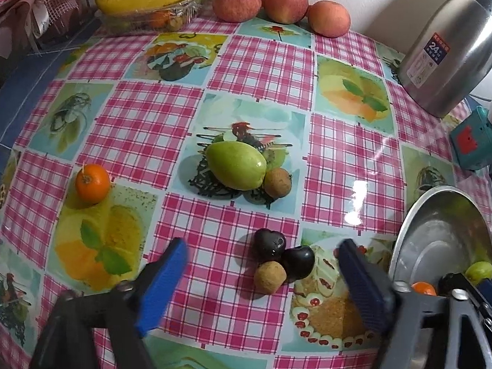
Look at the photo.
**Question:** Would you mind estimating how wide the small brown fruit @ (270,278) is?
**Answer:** Close to 2.5 cm.

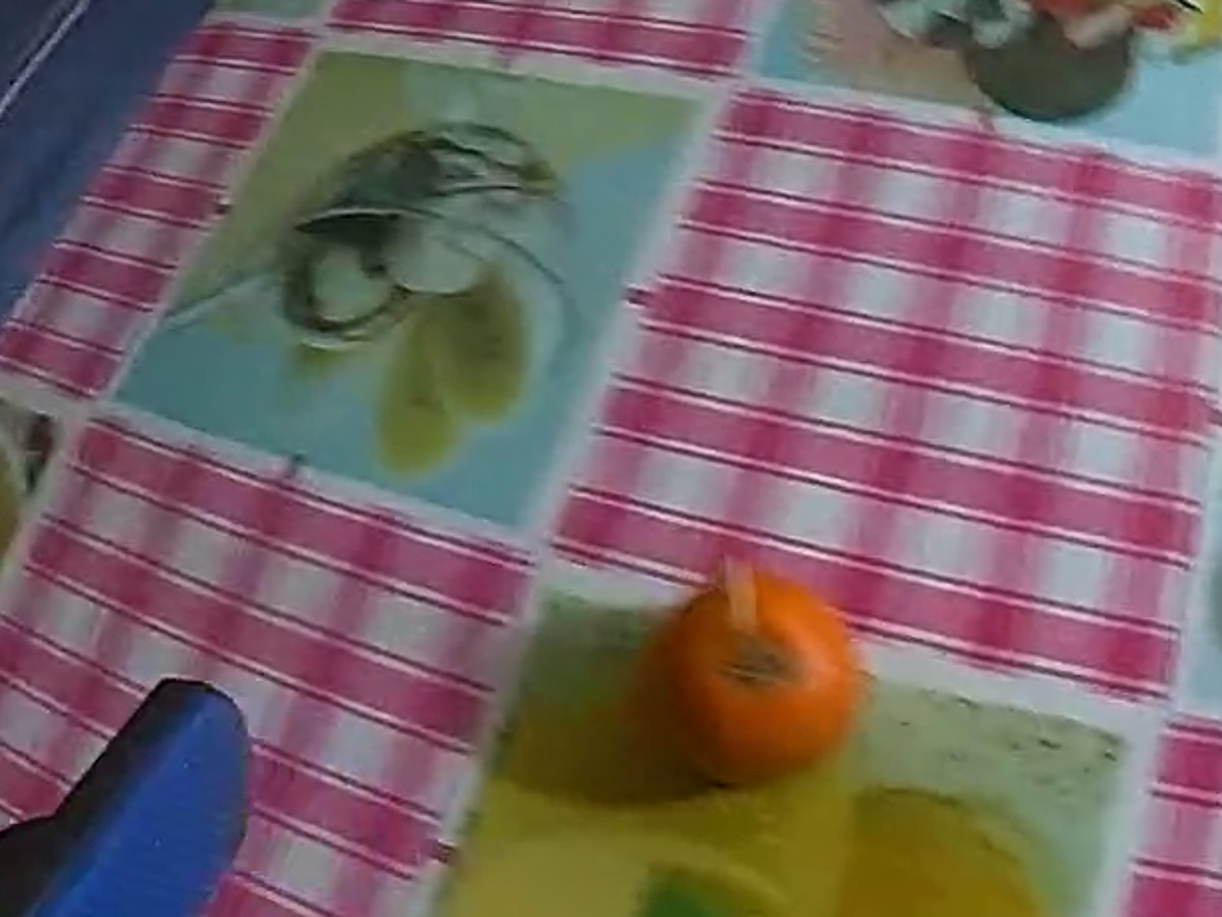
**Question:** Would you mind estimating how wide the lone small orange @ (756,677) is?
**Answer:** Close to 3.4 cm.

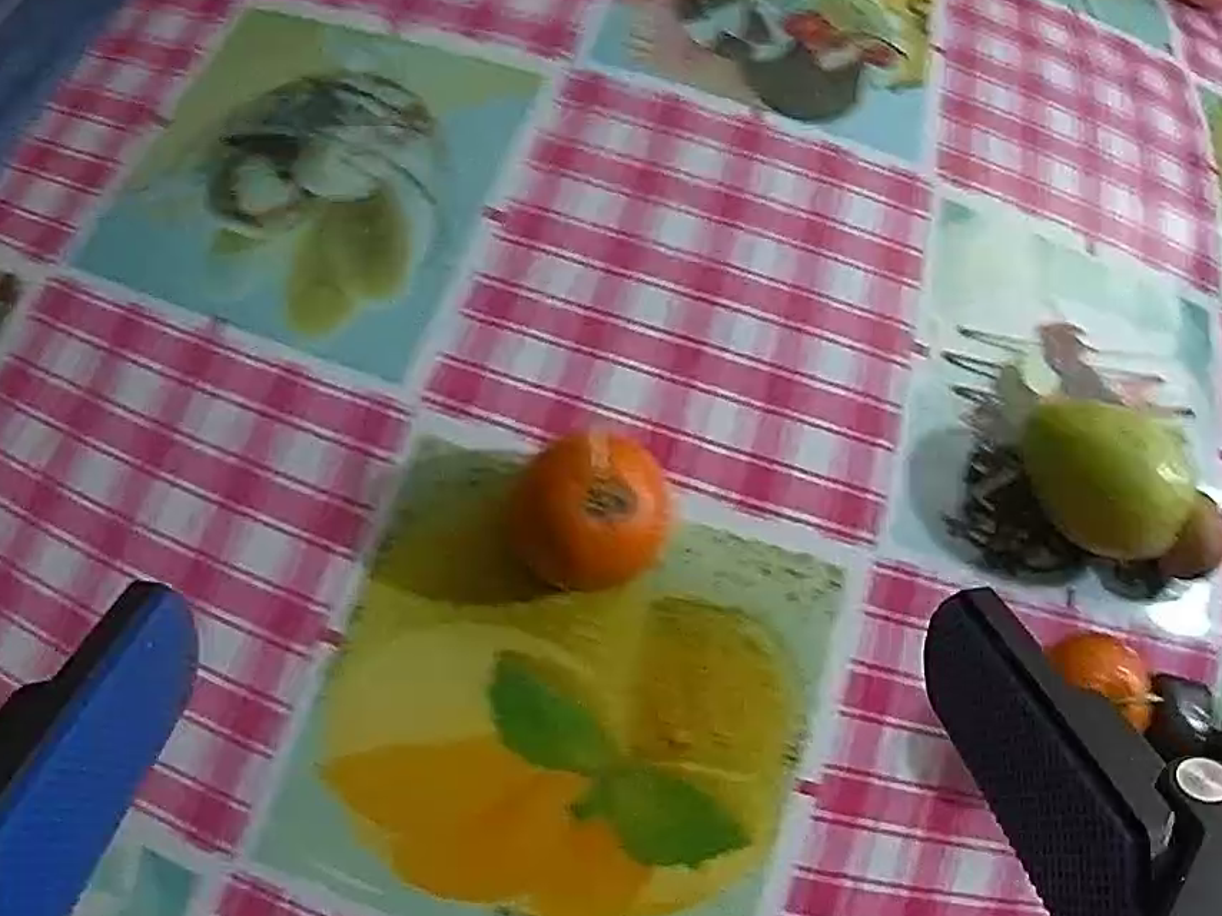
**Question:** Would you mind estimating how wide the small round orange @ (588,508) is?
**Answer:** Close to 3.7 cm.

